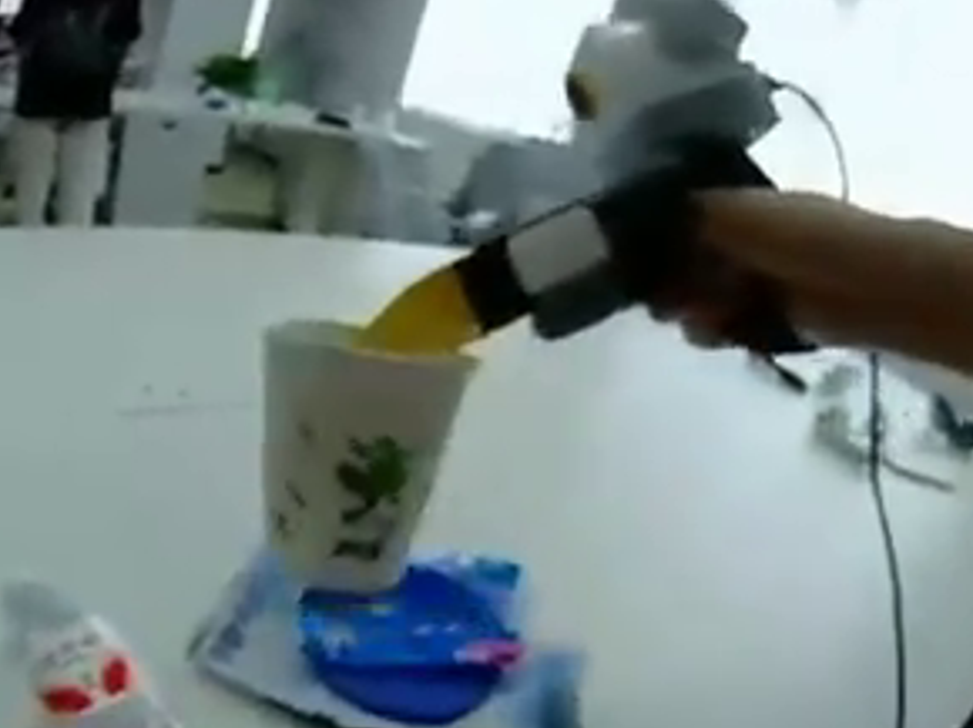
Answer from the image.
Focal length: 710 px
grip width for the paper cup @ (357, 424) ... 5.7 centimeters
